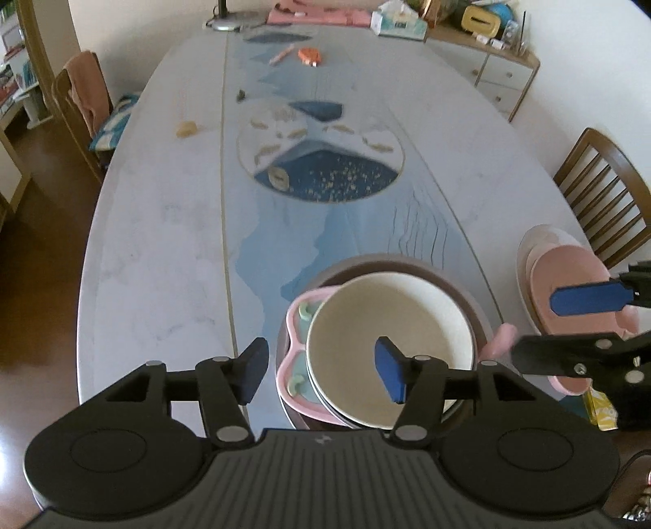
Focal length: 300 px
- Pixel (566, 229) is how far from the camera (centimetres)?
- roughly 39.4cm
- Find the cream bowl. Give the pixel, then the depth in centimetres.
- (359, 332), 21.3cm
